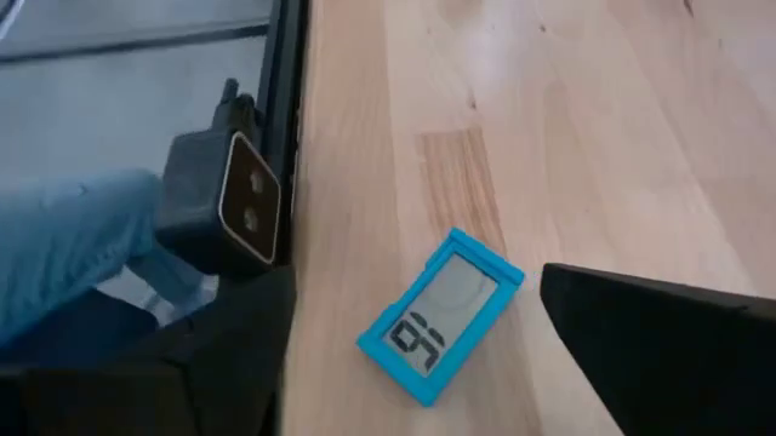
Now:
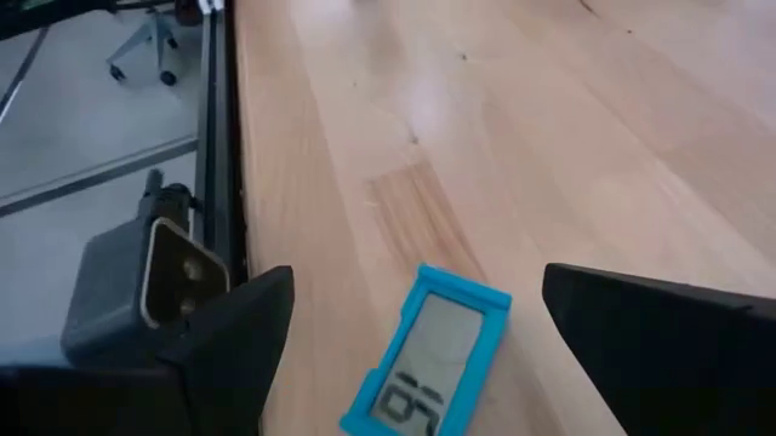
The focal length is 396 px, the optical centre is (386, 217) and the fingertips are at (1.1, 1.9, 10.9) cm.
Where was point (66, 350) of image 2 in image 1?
[156, 229]
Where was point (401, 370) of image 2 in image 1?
[415, 311]
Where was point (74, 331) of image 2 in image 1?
[164, 214]
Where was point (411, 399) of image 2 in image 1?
[419, 335]
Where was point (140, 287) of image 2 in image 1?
[218, 194]
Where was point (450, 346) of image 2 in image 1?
[461, 302]
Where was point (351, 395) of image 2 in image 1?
[369, 320]
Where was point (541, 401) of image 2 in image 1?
[524, 364]
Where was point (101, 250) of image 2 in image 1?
[187, 148]
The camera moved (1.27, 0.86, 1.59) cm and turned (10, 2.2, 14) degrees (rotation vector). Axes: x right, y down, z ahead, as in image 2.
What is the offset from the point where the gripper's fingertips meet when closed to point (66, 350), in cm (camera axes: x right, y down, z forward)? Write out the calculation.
In image 1: (156, 229)
Lens distortion: small
With the camera's turn undone = (156, 229) rotated by (-10, -2.2, -14) degrees = (146, 361)
Disparity in x = 146 − 66 = 80 px
Pixels from centre = 146 − 386 = -240 px
Depth = (focal length × move right − pixels from centre × move ahead) / disparity = (396 × 1.27 − (-240) × 1.59) / 80 = (502.92 − (-381.6)) / 80 = 884.52 / 80 = 11.1 cm
Right of the camera = (x − centre x) × depth / focal length = (66 − 386) × 11.1 / 396 = -9.0 cm
Down from the camera = (y − centre y) × depth / focal length = (350 − 217) × 11.1 / 396 = 3.7 cm
Offset = (right, down, depth) − fingertips = (-9.0, 3.7, 11.1) − (1.1, 1.9, 10.9) = (-10.1, 1.8, 0.2) cm
Would the fingertips close on that exact spot? no
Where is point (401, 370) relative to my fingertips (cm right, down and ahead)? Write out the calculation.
In image 1: (415, 311)
Lens distortion: small
With the camera's turn undone = (415, 311) rotated by (-10, -2.2, -14) degrees = (433, 378)
Disparity in x = 433 − 401 = 32 px
Pixels from centre = 433 − 386 = 47 px
Depth = (focal length × move right − pixels from centre × move ahead) / disparity = (396 × 1.27 − 47 × 1.59) / 32 = (502.92 − 74.73) / 32 = 428.19 / 32 = 13.4 cm
Right of the camera = (x − centre x) × depth / focal length = (401 − 386) × 13.4 / 396 = 0.5 cm
Down from the camera = (y − centre y) × depth / focal length = (370 − 217) × 13.4 / 396 = 5.2 cm
Offset = (right, down, depth) − fingertips = (0.5, 5.2, 13.4) − (1.1, 1.9, 10.9) = (-0.6, 3.3, 2.5) cm
Would the fingertips close on that exact spot? no
